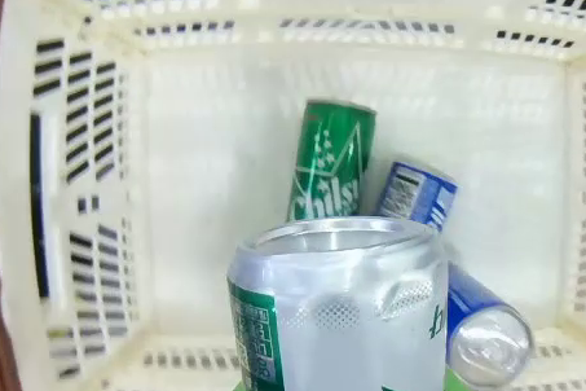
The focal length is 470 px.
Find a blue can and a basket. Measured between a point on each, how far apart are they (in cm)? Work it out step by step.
Blue can: pixel (417, 194), depth ≈ 31.5 cm
Basket: pixel (546, 66), depth ≈ 34.5 cm
Difference across the image ≈ 17.0 cm
Depth difference = 34.5 - 31.5 = 3.0 cm
Distance = √(difference across the image² + depth difference²) = √(17.0² + 3.0²) = 17.3 cm
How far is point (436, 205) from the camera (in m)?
0.316
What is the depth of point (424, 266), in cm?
9.9
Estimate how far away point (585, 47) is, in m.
0.288
